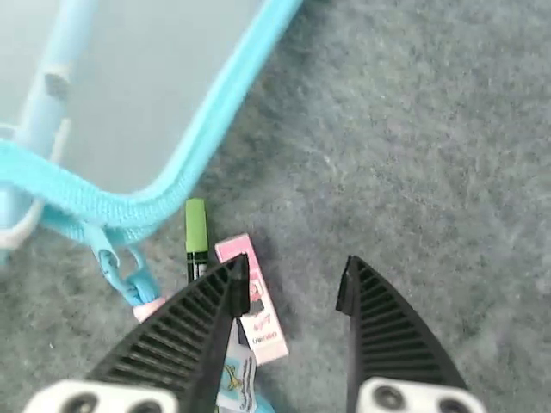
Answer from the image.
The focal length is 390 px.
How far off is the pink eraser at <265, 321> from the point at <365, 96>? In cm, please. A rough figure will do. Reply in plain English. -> The pink eraser at <265, 321> lies at a distance from the point at <365, 96> of about 12 cm.
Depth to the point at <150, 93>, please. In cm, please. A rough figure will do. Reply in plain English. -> The point at <150, 93> is at a depth of 19 cm.
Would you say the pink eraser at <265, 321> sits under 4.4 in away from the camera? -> no
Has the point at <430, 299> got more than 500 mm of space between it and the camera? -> no
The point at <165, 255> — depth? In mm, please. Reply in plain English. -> The point at <165, 255> lies at roughly 192 mm from the camera.
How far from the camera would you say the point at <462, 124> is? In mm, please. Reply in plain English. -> The estimated depth of the point at <462, 124> from the camera is 204 mm.
